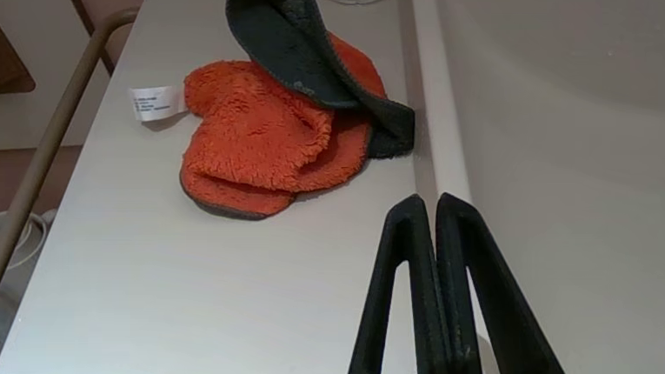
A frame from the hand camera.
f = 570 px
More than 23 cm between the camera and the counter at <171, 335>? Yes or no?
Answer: Yes
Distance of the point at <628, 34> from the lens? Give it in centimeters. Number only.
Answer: 42.3
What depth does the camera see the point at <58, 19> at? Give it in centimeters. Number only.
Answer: 59.5
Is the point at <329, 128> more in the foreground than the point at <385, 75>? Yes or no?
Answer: Yes
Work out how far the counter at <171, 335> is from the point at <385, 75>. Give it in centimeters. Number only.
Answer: 24.0
